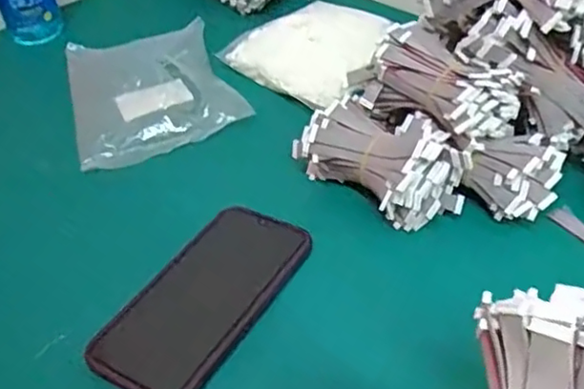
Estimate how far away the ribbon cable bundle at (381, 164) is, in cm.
45.3
